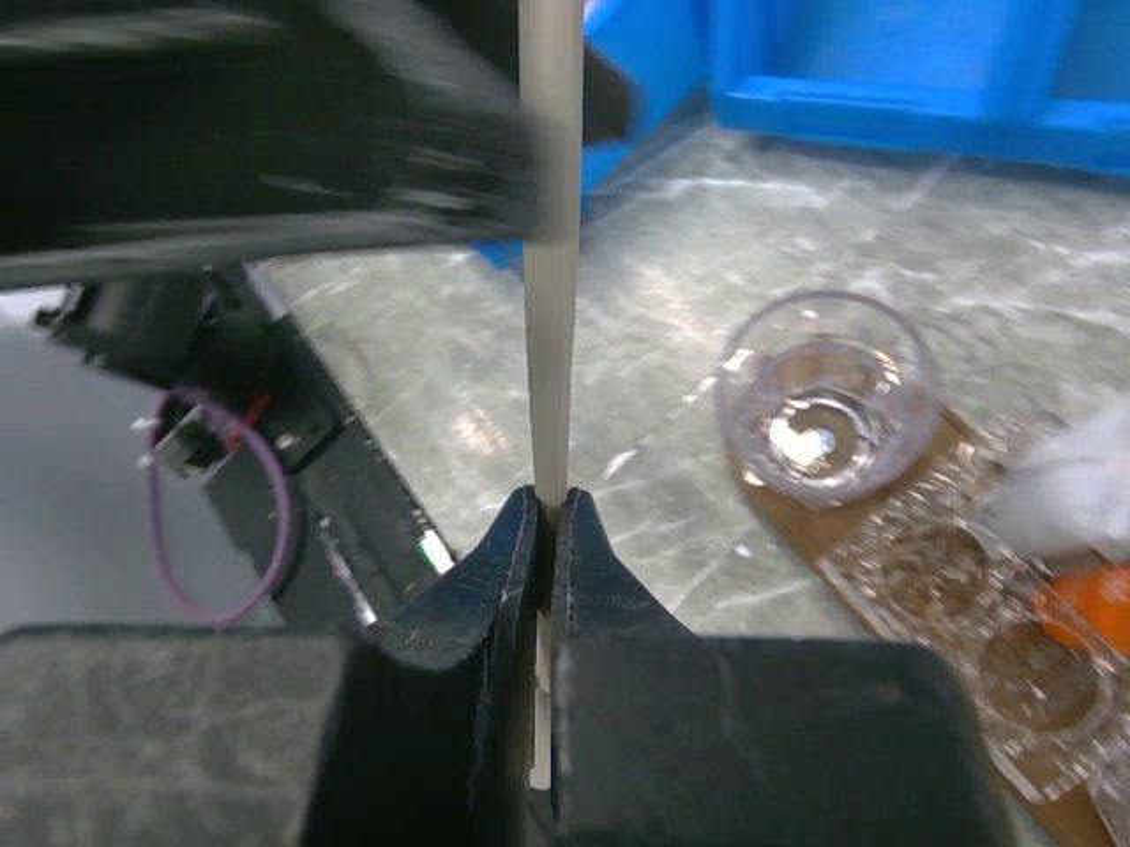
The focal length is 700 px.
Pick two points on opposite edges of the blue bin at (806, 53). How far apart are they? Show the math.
Real size ≈ 16.2 cm
Edge pixels: (712, 78), (1049, 78)
Size in pixels = 1049 - 712 = 337 px
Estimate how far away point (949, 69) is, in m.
0.40
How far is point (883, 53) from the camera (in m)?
0.42
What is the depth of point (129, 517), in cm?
52.6
